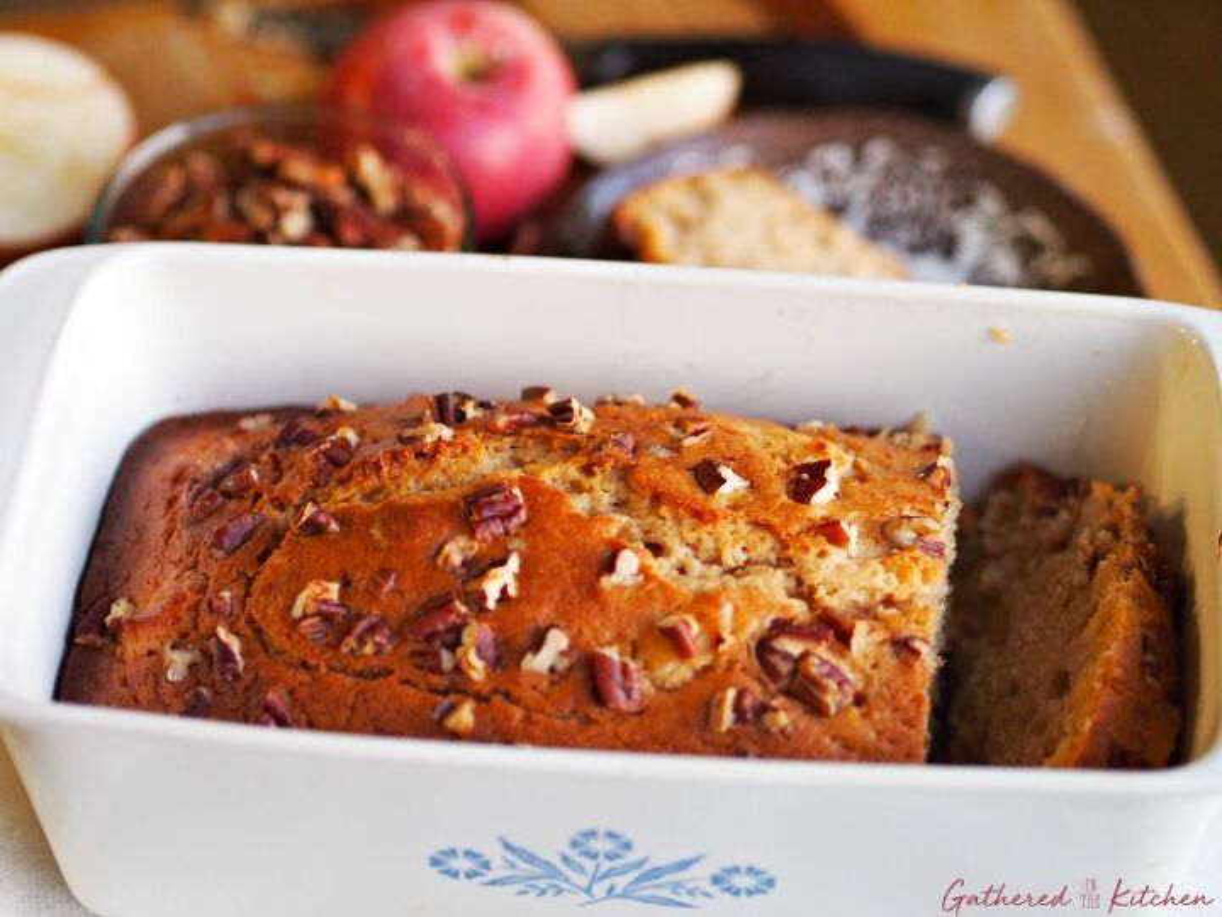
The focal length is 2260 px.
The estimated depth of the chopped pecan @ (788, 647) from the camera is 46 cm.
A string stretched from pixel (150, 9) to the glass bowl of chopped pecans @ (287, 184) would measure 14 cm.
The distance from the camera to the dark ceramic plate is 72 cm.
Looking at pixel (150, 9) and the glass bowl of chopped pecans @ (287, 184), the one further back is pixel (150, 9).
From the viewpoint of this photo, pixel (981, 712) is 51 cm away.
